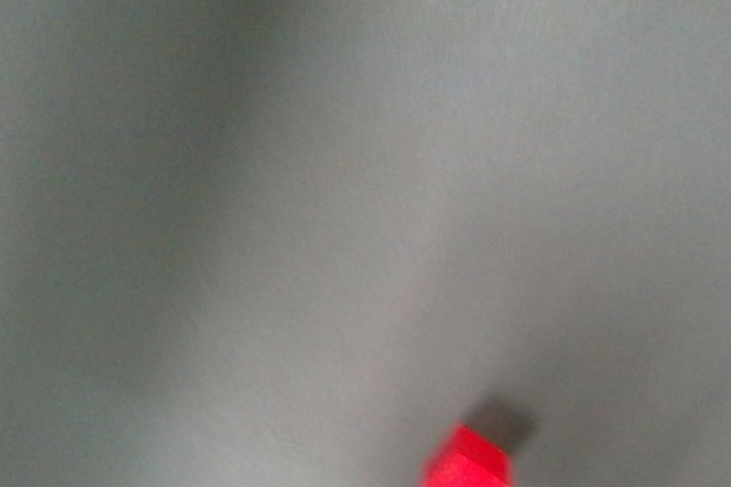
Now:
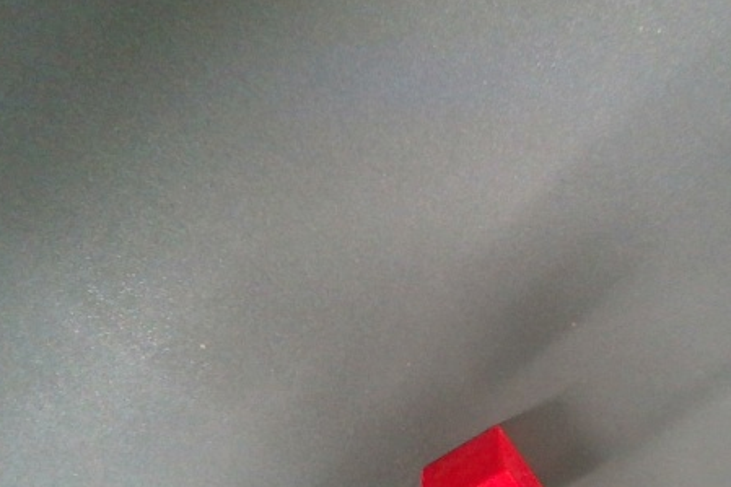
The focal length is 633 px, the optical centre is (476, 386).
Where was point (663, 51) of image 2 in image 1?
[458, 173]
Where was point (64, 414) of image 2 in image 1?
out of view
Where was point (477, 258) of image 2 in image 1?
[402, 333]
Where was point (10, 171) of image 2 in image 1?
[137, 381]
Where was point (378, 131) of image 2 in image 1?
[314, 285]
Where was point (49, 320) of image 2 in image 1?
[184, 453]
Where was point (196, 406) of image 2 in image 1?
[279, 476]
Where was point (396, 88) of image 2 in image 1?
[314, 259]
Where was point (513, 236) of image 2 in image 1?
[418, 313]
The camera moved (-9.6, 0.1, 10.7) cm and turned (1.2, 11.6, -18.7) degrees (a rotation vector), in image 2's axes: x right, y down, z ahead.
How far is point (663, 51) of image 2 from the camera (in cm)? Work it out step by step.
Match in image 1: (458, 173)
Lens distortion: small
Without the rotation = (458, 173) rotated by (-1.2, -11.6, 18.7) degrees = (399, 169)
Shift in x = 399 - 663 = -264 px
Pixels from centre = 399 - 476 = -77 px
Depth = (focal length * move right - pixels from centre * move ahead) / shift = (633 * (-9.6) - (-77) * 10.7) / (-264) = (-6076.8 - (-823.9)) / (-264) = -5252.9 / (-264) = 19.9 cm
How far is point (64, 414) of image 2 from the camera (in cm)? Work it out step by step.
Match in image 1: out of view, so can't triangulate
Depth: about 23.1 cm
